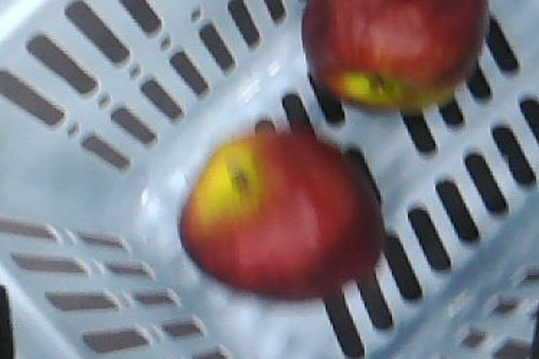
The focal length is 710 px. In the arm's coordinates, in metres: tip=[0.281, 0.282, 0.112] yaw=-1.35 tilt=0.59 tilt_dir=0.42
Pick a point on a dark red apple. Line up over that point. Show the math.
Dark red apple: pixel (398, 12)
Where the gripper would land: (328, 319)
Gap right in the image ≈ 0.030 m
Gap up in the image ≈ 0.113 m
Image right, in the arm's axes = (cos(yaw), sin(yaw)) = (cos(-1.35), sin(-1.35)) = (0.219, -0.976)
Image up, in the arm's axes = (-sin(yaw), cos(yaw)) = (0.976, 0.219)
Move = gap right · image right + gap up · image up = 0.030 · (0.219, -0.976) + 0.113 · (0.976, 0.219) = (0.117, -0.005) m
Target = tip + move = (0.281, 0.282) + (0.117, -0.005) = (0.398, 0.277) m
Length of the move = √(0.117² + (-0.005)²) = 0.117 m
Lined up before the move (within 0.02 m)? 0.117 ≥ 0.02, so no
